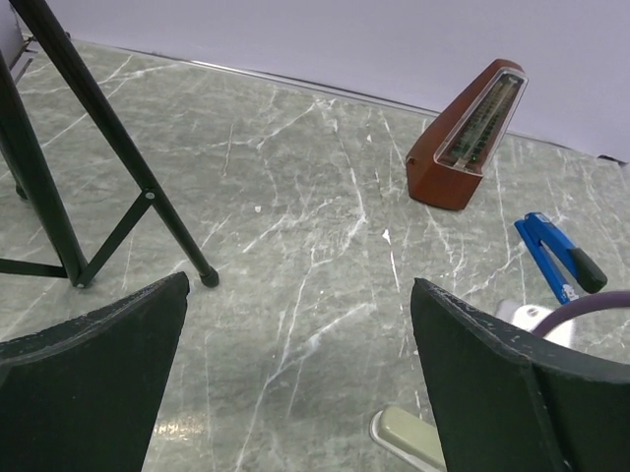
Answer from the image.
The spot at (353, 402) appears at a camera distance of 0.39 metres.
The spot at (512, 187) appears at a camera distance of 0.67 metres.
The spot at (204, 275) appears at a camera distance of 0.39 metres.
